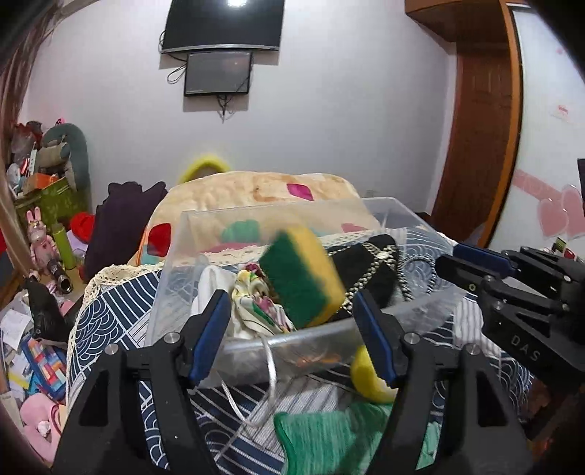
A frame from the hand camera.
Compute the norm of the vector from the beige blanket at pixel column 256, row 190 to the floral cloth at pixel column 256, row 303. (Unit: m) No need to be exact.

roughly 0.59 m

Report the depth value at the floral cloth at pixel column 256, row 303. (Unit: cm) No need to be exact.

Looks like 13 cm.

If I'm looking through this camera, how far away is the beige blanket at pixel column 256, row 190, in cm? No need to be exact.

The camera is 68 cm from the beige blanket at pixel column 256, row 190.

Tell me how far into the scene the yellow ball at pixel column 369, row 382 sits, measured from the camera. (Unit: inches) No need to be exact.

Roughly 4 in from the viewpoint.

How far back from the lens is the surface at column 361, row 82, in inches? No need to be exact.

52 in, roughly.

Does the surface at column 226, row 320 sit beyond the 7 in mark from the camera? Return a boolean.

false

